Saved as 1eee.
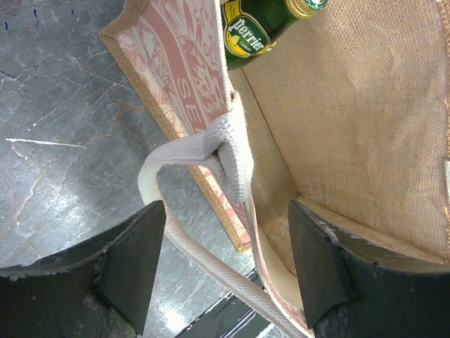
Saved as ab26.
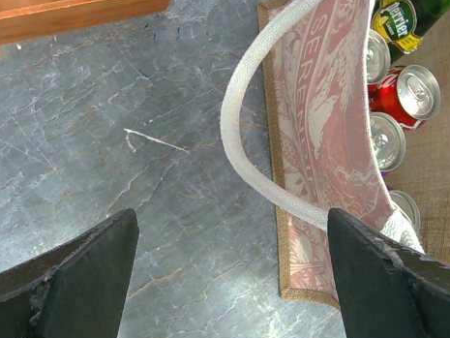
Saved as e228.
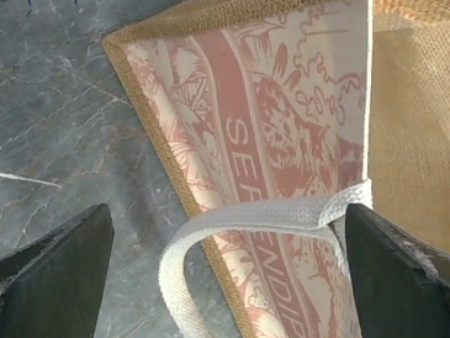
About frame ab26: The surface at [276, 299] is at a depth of 16.1 inches.
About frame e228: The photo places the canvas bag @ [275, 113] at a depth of 9.5 inches.
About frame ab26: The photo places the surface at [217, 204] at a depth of 15.7 inches.
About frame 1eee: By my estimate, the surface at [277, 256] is 13.9 inches from the camera.
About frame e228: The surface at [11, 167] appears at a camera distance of 13.1 inches.
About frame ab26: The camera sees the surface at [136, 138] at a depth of 15.0 inches.
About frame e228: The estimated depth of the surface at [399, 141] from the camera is 14.7 inches.
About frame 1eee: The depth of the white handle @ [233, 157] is 4.0 inches.
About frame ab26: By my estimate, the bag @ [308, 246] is 16.0 inches from the camera.
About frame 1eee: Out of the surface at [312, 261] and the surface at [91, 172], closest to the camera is the surface at [312, 261].
